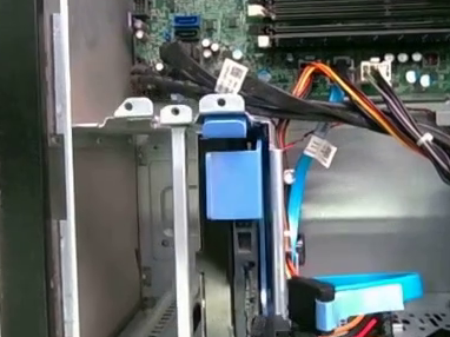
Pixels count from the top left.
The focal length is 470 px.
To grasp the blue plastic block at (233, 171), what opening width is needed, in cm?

About 2.2 cm across.

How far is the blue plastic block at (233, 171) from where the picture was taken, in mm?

179 mm from the camera.

